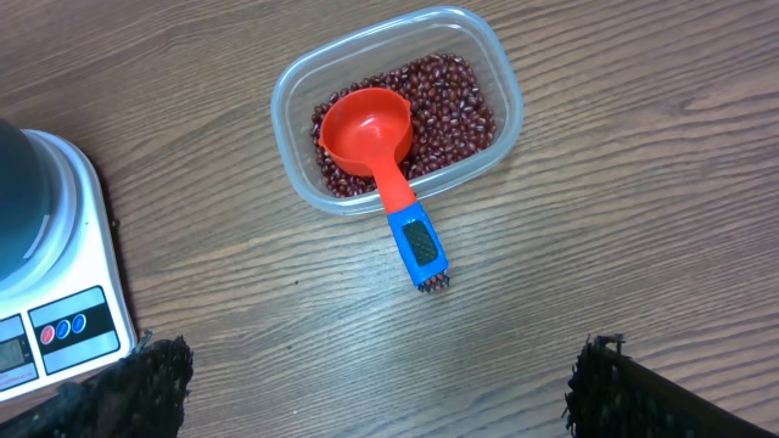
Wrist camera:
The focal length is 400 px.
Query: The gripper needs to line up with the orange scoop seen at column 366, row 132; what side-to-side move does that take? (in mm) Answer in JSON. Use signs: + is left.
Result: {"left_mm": 16}
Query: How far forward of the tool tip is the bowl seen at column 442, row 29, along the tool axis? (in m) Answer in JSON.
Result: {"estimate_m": 0.231}
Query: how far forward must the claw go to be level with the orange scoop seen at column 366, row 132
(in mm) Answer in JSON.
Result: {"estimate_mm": 227}
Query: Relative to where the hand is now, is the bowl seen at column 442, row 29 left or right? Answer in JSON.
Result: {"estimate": "right"}
